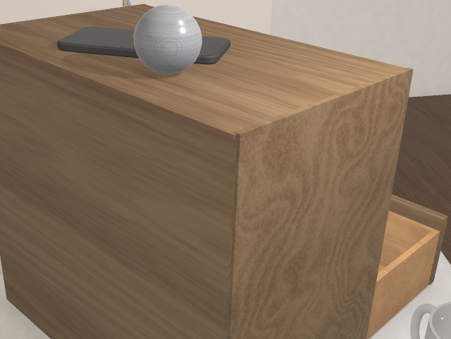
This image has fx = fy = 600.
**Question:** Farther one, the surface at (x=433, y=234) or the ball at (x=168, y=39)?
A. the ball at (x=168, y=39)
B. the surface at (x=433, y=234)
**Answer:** B. the surface at (x=433, y=234)

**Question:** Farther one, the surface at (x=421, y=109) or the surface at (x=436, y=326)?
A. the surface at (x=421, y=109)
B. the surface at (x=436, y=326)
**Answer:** A. the surface at (x=421, y=109)

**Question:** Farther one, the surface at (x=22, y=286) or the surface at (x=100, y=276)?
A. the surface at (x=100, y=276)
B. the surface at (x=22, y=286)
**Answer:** B. the surface at (x=22, y=286)

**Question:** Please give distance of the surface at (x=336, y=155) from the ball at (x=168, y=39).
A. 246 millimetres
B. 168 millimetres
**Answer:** B. 168 millimetres

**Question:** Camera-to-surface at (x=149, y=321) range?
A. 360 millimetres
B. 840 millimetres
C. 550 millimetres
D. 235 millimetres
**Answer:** C. 550 millimetres

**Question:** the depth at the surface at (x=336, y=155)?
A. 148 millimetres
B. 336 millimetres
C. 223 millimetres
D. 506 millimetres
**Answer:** D. 506 millimetres

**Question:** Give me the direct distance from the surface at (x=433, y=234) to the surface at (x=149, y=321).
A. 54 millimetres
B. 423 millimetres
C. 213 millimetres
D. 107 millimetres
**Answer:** B. 423 millimetres

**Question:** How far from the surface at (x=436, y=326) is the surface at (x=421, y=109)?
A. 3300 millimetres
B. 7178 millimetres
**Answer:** A. 3300 millimetres

